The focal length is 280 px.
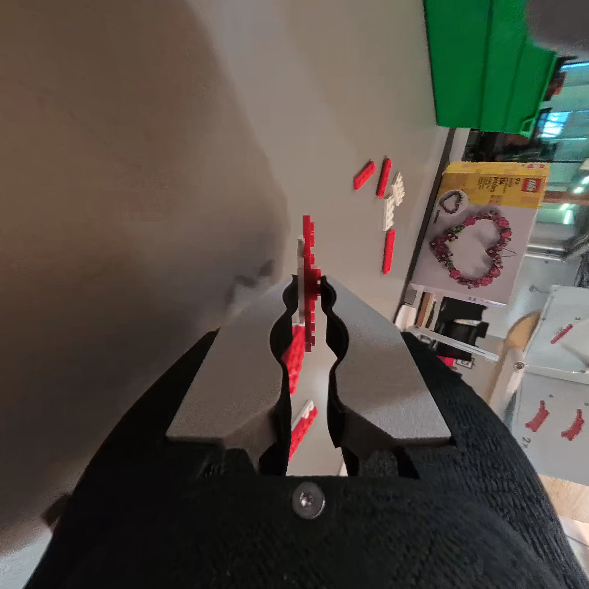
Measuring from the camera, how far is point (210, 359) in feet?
0.283

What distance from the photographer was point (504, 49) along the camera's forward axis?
238 mm

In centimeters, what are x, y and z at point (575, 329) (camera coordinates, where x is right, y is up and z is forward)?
(35.0, -4.4, 33.0)

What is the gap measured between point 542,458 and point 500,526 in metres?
0.446

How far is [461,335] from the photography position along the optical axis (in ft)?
10.388

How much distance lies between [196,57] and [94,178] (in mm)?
53

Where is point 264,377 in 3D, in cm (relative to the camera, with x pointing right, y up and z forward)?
(-0.8, -2.3, 7.9)

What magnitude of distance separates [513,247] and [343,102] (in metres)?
0.358

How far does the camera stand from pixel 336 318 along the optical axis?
0.101 meters

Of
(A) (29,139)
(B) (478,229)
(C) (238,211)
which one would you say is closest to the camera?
(A) (29,139)

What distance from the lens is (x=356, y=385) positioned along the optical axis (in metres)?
0.075

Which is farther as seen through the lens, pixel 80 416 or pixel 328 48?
pixel 328 48

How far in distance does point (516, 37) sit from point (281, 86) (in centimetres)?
23.7

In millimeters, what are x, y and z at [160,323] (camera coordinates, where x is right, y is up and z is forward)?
(-49, -11, 109)

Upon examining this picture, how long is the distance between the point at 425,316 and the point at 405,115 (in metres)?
1.462

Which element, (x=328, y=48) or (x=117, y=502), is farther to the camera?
(x=328, y=48)

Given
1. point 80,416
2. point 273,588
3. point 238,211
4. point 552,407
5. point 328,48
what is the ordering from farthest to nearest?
1. point 552,407
2. point 328,48
3. point 238,211
4. point 80,416
5. point 273,588

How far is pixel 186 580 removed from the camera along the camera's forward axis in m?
0.041

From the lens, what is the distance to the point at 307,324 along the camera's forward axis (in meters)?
0.141

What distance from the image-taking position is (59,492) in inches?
3.69

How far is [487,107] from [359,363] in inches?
14.33

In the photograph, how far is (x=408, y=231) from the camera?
36.8 centimetres

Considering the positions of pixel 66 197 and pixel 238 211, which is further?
pixel 238 211
